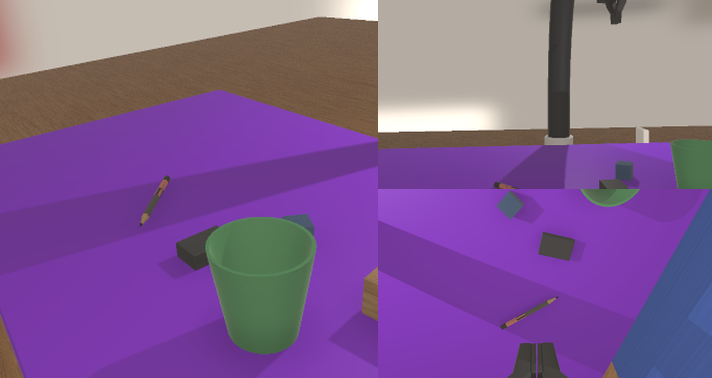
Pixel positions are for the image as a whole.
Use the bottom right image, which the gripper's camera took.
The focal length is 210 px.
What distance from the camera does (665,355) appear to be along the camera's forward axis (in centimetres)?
73.3

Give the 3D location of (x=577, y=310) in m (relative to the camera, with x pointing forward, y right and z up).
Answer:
(0.437, 0.066, -0.056)

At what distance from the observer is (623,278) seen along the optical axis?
40.8 cm

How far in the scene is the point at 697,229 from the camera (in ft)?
2.393

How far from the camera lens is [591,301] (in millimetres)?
429

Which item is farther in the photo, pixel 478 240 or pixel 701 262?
pixel 701 262

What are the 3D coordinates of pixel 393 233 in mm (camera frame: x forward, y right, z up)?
(359, -257, 85)

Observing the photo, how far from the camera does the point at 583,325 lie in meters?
0.455

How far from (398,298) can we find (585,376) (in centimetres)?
44.9

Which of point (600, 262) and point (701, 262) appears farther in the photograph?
point (701, 262)

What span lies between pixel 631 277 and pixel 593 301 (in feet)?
0.283

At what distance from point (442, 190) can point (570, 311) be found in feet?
1.030

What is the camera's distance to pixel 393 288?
40.3cm

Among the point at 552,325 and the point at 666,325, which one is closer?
the point at 552,325

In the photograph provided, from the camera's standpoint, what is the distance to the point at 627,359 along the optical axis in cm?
93.3

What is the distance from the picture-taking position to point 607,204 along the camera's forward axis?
26.7 cm

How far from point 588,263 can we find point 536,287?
4.31 inches

